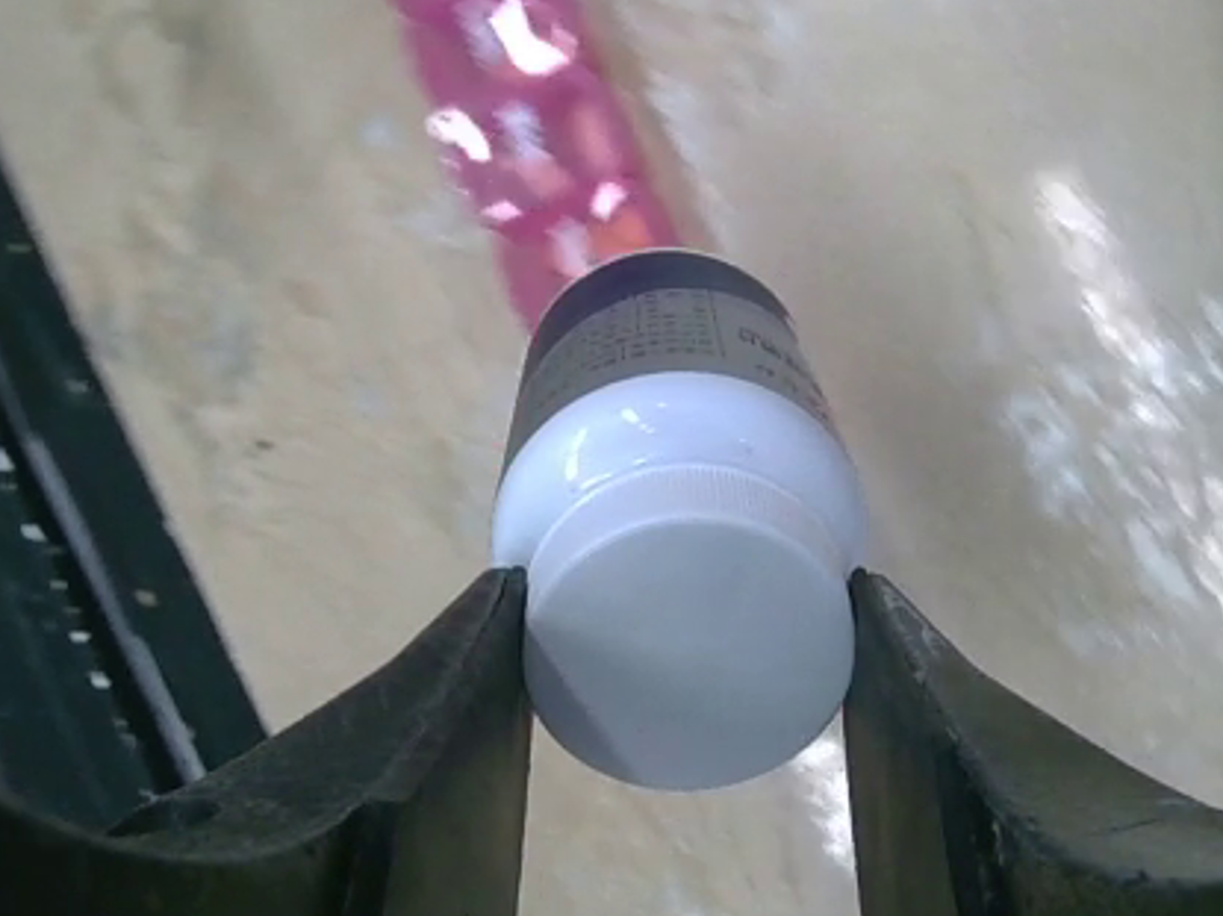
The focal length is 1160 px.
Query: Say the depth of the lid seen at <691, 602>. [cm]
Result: 12.9
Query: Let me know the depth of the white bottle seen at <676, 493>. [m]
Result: 0.128
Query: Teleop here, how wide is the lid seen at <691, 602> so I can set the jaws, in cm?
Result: 3.6
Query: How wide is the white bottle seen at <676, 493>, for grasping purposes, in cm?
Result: 4.7
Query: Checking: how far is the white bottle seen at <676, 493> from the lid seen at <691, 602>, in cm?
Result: 1.2
